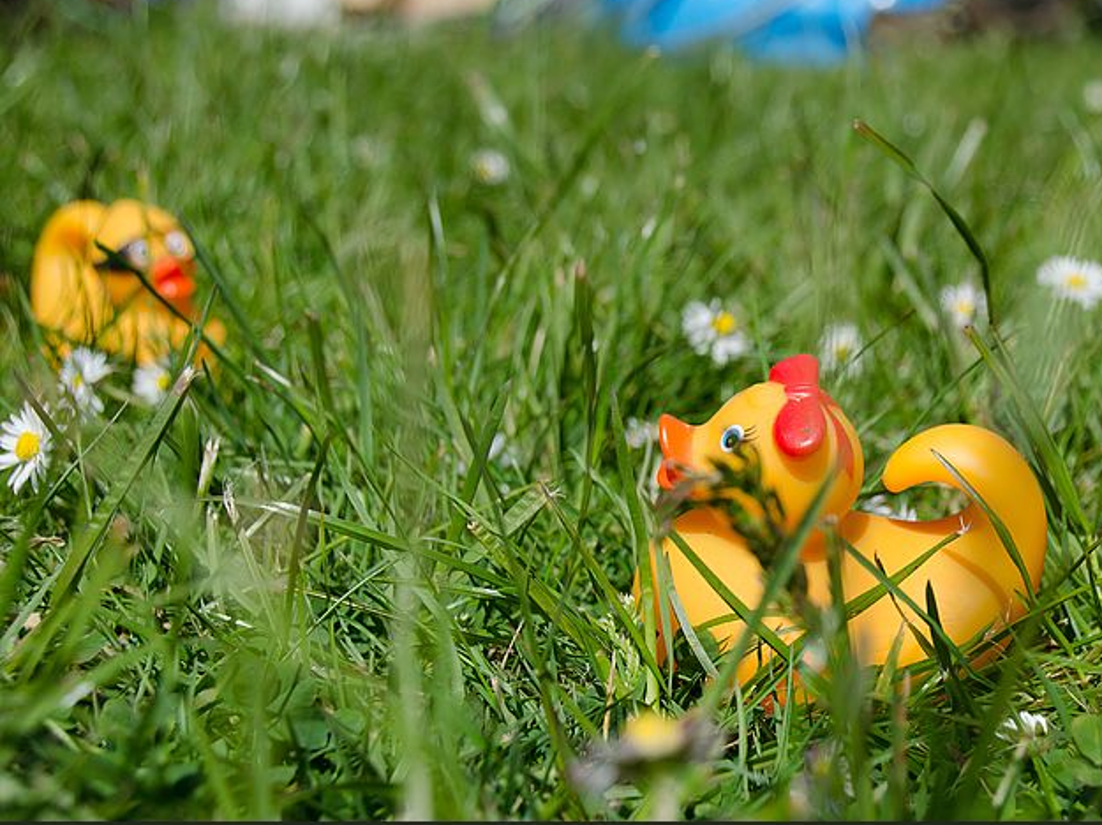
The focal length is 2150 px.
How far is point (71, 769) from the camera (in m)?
0.350
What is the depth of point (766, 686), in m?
0.393
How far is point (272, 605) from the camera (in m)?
0.397
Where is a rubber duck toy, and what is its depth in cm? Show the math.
Position in the image: (889, 542)
Edges: (660, 475), (1041, 563)
Span in the image = sqrt((1041 - 660)^2 + (563 - 475)^2) = 391 px
True span ≈ 7.2 cm
Distance = focal length * true span / span in the image = 2150 * 7.2 / 391 = 39.6 cm
